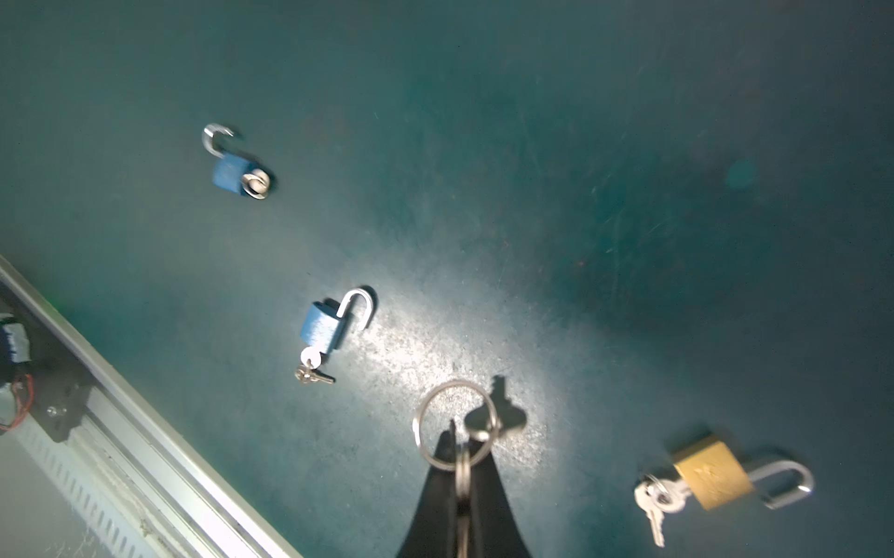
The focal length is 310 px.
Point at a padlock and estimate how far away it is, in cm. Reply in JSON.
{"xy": [240, 175], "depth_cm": 21.8}
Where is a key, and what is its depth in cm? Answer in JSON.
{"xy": [644, 498], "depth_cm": 16.3}
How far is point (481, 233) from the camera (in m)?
0.18
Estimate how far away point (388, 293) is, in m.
0.20
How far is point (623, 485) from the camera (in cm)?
16.7
